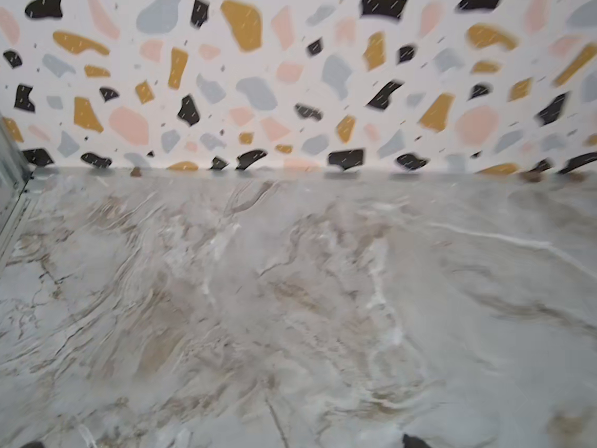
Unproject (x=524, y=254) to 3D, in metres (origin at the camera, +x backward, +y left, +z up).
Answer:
(-0.520, -0.277, -0.040)

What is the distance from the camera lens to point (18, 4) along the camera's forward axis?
0.367 m

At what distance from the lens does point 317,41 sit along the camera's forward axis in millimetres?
465

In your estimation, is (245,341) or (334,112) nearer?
(245,341)

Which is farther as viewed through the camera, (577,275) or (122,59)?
(577,275)

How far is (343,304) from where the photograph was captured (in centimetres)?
42.1

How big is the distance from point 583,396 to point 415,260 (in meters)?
0.193

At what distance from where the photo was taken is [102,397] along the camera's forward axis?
303mm

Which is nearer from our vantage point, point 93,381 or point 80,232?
point 93,381

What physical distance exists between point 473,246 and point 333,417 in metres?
0.296

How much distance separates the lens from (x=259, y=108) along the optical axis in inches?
20.13

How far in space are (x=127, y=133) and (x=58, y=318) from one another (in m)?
0.273

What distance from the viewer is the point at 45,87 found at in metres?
0.431

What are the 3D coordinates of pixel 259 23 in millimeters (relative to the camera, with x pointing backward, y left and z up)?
(-437, 51, 220)

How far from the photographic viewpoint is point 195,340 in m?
0.359

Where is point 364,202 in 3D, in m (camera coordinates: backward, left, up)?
(-0.541, -0.087, 0.025)

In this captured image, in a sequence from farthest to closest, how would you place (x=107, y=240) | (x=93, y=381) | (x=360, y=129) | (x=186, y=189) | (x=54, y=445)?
(x=360, y=129) > (x=186, y=189) > (x=107, y=240) > (x=93, y=381) > (x=54, y=445)

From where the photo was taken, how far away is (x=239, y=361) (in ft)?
1.161

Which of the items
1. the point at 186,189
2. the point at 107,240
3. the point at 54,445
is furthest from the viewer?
the point at 186,189

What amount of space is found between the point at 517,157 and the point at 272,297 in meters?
0.449

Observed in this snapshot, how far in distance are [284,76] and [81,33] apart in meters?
0.256

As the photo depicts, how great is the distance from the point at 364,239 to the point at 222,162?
0.243m

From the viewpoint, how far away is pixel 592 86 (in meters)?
0.567
